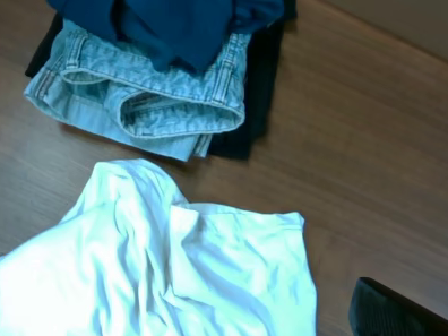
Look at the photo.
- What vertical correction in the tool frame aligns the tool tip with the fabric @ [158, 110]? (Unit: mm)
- 49 millimeters down
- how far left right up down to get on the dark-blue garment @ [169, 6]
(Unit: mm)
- 7 millimeters left, 55 millimeters up
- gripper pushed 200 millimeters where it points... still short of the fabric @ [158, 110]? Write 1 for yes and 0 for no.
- 1
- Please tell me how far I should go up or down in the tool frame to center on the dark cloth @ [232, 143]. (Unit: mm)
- 91 millimeters down
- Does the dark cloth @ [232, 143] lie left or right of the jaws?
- Right
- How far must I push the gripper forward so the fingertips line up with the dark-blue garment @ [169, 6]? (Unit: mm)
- 312 millimeters
